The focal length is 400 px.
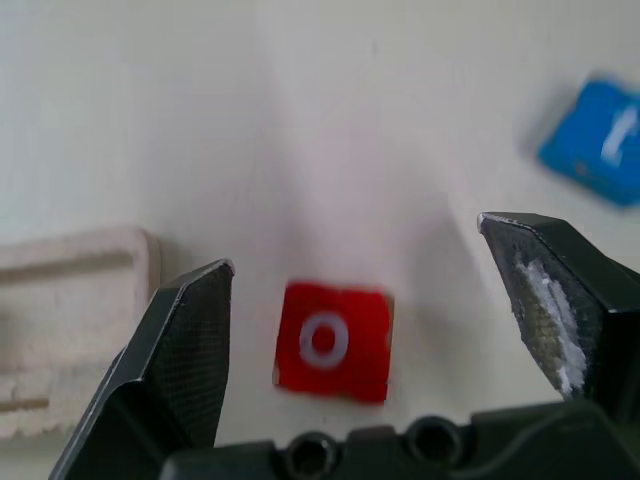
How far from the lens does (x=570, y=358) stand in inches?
2.72

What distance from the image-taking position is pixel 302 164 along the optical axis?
13.3 centimetres

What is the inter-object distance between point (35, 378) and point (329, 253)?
0.299 ft

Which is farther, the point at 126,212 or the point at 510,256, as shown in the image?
the point at 126,212

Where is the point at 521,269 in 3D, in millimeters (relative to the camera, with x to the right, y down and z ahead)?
(44, 6, 83)

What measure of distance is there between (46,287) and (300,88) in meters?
0.106

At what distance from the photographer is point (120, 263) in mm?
121

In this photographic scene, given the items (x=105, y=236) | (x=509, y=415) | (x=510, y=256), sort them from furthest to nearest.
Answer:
(x=105, y=236) → (x=510, y=256) → (x=509, y=415)

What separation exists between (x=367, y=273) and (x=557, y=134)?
2.83 inches

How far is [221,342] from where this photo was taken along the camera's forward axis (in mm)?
91

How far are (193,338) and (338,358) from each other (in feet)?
0.131

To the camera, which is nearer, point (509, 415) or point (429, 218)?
point (509, 415)

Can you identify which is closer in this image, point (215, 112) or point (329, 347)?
point (329, 347)

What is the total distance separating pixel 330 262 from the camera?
0.118 metres

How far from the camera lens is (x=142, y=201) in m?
0.128

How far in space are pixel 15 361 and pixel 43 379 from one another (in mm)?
11

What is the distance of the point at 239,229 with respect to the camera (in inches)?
4.91

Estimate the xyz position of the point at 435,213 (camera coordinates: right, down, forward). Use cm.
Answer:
(3.8, -0.8, 12.3)

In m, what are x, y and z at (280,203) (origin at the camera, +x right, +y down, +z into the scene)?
(-0.011, -0.012, 0.127)

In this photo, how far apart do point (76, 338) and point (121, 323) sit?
14mm

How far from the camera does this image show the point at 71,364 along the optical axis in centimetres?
11.2

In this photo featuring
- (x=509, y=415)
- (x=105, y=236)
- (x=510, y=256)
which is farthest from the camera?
(x=105, y=236)

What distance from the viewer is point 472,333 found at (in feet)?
0.356
